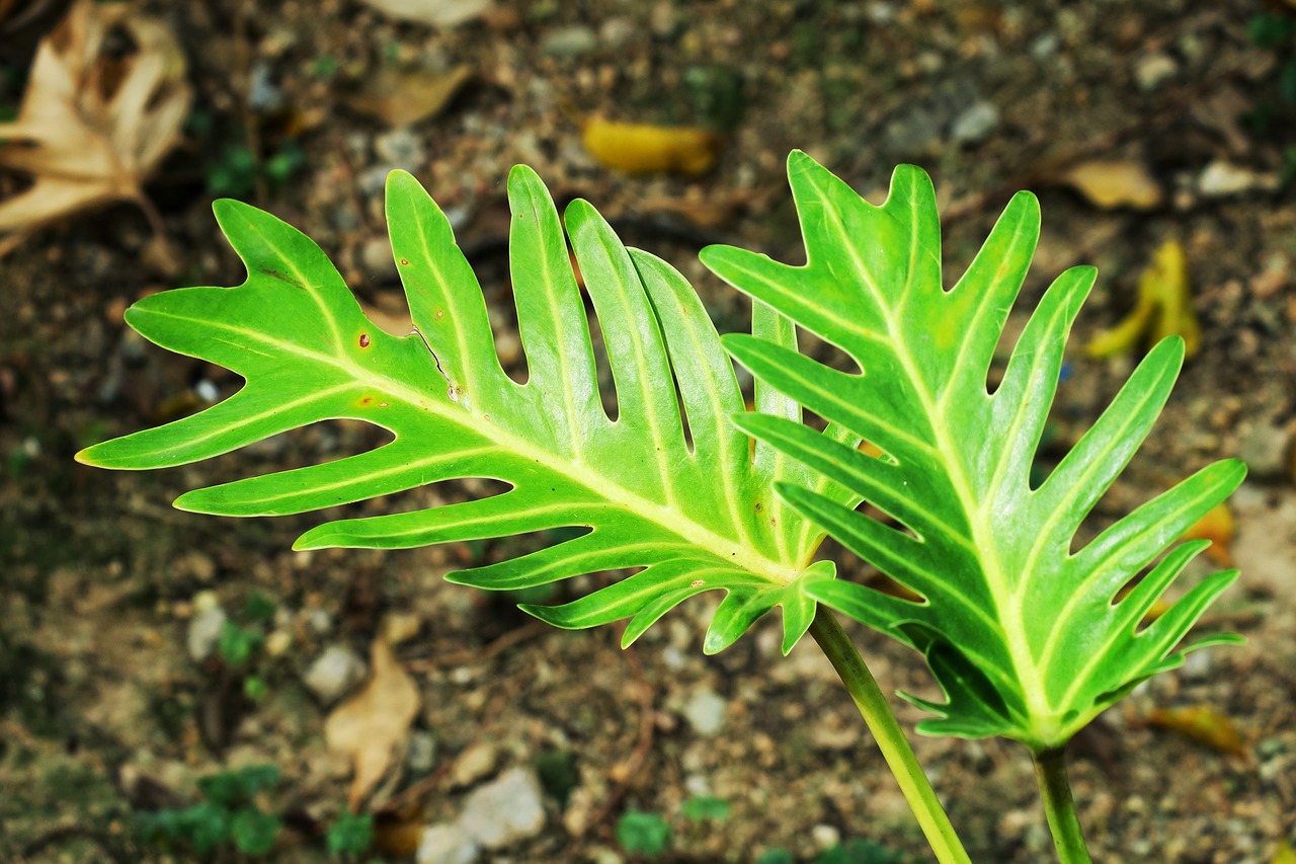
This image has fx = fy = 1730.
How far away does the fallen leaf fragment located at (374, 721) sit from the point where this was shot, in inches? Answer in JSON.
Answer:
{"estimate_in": 44.1}
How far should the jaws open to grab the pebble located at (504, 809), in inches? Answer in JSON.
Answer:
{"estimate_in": 1.6}
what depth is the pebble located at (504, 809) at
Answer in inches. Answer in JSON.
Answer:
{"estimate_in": 42.7}
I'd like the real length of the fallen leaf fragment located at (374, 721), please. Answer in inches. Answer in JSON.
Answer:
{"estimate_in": 4.3}
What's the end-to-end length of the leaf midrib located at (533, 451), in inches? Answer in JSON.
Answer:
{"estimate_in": 11.2}
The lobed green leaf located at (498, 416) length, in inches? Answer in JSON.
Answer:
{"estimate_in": 11.8}
